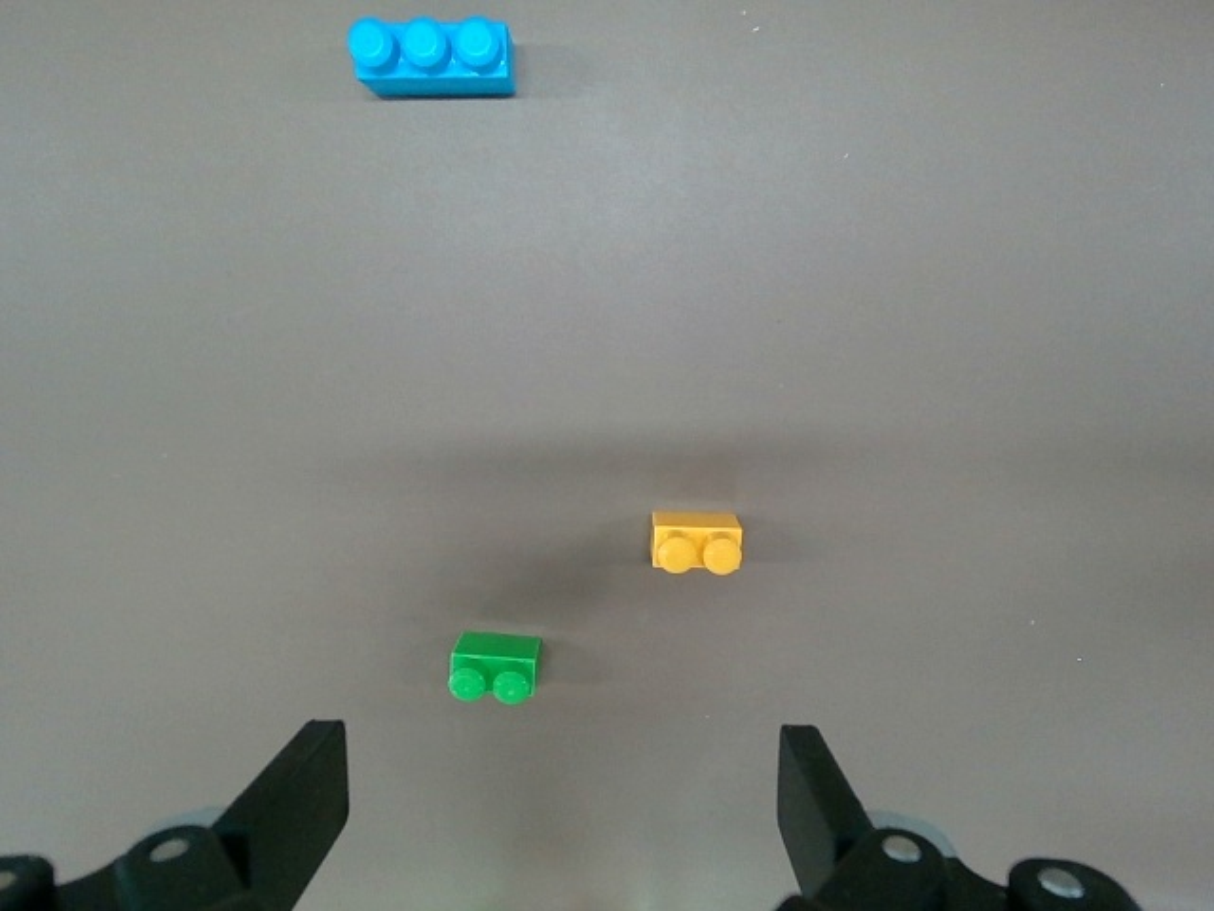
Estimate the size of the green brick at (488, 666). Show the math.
True span: about 6.4 cm
Edge pixels: (450, 663), (537, 671)
Span in pixels = sqrt((537 - 450)^2 + (671 - 663)^2) = 87 px
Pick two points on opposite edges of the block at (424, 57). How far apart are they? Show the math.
True span: about 9.8 cm
Edge pixels: (352, 58), (513, 56)
Span in pixels = sqrt((513 - 352)^2 + (58 - 56)^2) = 161 px
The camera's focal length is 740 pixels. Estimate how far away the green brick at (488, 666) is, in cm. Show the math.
Distance from the camera = focal length * true span / span in pixels = 740 * 6.4 / 87 = 54.4 cm
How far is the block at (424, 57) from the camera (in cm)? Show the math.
Distance from the camera = focal length * true span / span in pixels = 740 * 9.8 / 161 = 45.0 cm
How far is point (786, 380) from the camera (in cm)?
53.2
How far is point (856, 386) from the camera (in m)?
0.533
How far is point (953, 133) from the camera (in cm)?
49.4
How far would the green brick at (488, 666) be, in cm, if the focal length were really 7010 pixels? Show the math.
Distance from the camera = focal length * true span / span in pixels = 7010 * 6.4 / 87 = 515.7 cm
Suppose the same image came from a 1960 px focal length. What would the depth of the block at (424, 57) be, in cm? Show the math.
Distance from the camera = focal length * true span / span in pixels = 1960 * 9.8 / 161 = 119.3 cm
